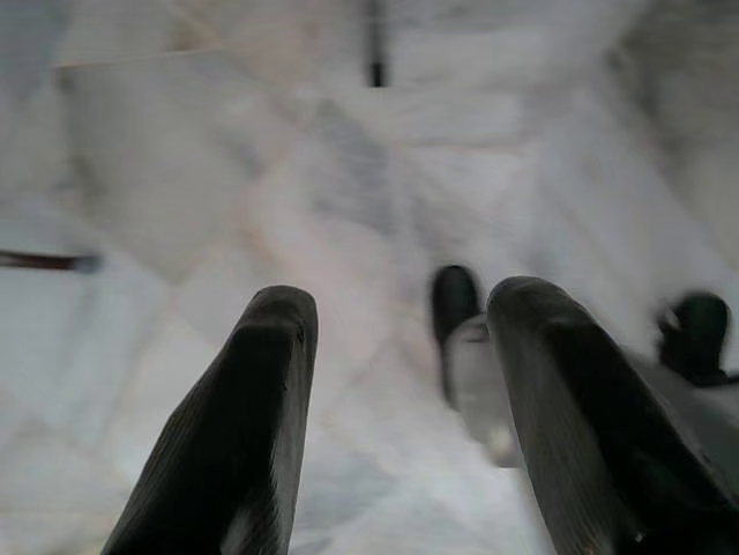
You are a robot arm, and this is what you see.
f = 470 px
Estimate depth: the point at x=116, y=430. -> 26.2 in.
Find the depth of the point at x=133, y=367. -> 25.8 in.
How far from the camera would you say the point at x=625, y=323 is? -> 23.6 in.
Is the point at x=389, y=339 in front of the point at x=562, y=296, as seen from the camera? -> No.
